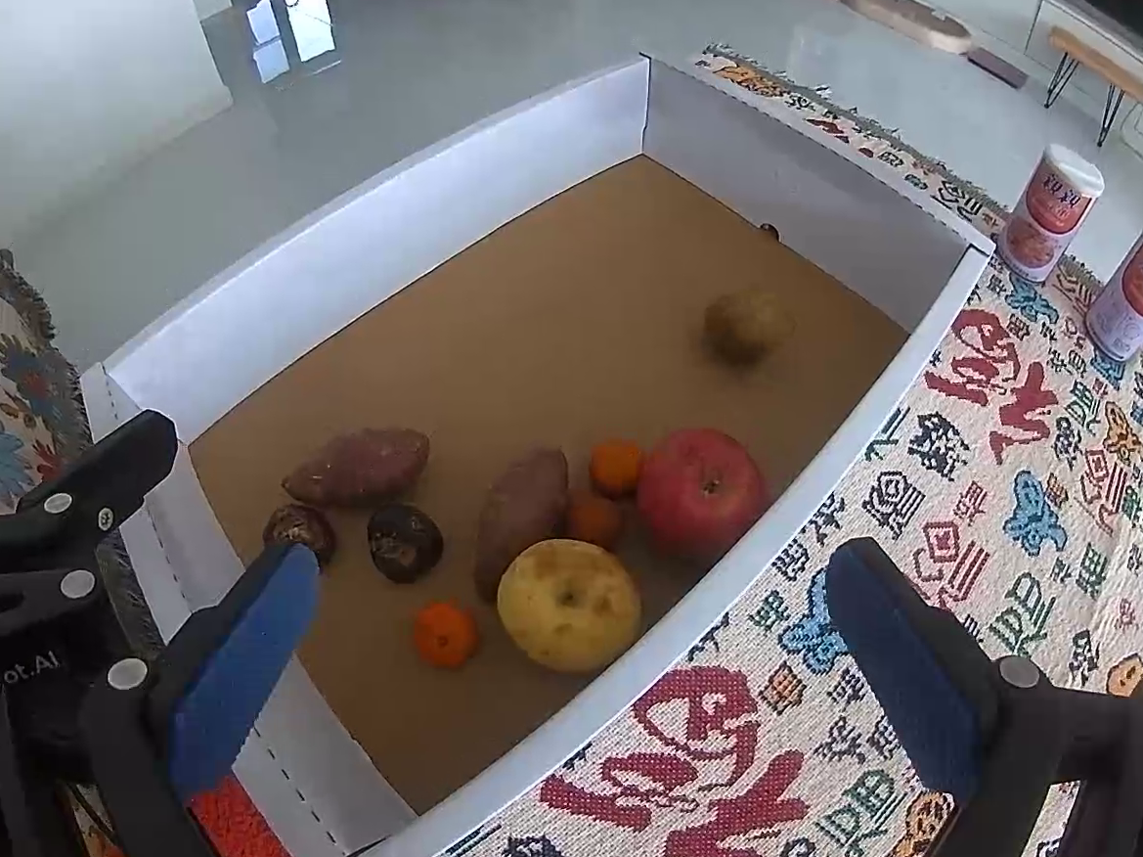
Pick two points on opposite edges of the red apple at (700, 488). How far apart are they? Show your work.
Real span ≈ 6.2 cm
Endpoints: (652, 537), (742, 448)
Span in pixels = sqrt((742 - 652)^2 + (537 - 448)^2) = 127 px
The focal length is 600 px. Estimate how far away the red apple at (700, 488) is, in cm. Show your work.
Depth = focal length * real span / span in pixels = 600 * 6.2 / 127 = 29.3 cm
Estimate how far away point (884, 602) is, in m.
0.084
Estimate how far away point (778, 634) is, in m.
0.287
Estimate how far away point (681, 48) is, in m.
1.774
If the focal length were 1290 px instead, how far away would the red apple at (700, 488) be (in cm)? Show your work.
Depth = focal length * real span / span in pixels = 1290 * 6.2 / 127 = 63.0 cm
